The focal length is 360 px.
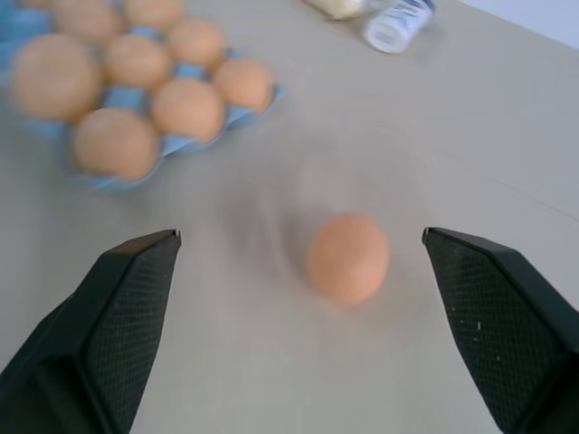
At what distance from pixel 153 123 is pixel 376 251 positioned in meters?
0.145

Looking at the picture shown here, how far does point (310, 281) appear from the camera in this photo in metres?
0.191

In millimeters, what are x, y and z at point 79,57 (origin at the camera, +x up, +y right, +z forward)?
(92, -121, 207)

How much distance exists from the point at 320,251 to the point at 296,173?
0.081 m

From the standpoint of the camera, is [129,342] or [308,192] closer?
[129,342]

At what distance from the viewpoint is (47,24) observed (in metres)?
0.238

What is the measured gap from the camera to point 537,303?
6.2cm

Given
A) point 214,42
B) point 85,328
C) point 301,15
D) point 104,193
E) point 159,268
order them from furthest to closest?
point 301,15 → point 214,42 → point 104,193 → point 159,268 → point 85,328

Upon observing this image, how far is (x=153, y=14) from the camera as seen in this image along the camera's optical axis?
0.261 m

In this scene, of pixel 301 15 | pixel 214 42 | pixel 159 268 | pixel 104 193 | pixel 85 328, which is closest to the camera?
pixel 85 328

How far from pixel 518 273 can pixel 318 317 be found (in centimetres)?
11.9

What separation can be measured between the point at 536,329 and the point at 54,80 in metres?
0.230

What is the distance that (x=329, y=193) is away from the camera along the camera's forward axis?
23.2cm

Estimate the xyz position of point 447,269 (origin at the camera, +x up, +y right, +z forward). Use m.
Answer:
(-0.014, 0.041, 0.090)

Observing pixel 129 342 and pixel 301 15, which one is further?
pixel 301 15

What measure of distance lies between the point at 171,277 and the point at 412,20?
16.03 inches

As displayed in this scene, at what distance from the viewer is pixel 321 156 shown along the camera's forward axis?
0.835 feet

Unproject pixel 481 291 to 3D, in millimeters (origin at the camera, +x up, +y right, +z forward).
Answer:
(-16, 41, 75)

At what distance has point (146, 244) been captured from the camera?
3.17 inches

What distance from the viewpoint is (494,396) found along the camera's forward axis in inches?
2.75

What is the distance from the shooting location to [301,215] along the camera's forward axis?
0.715ft

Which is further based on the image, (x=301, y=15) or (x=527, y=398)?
(x=301, y=15)

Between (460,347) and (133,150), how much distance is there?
16.7 cm
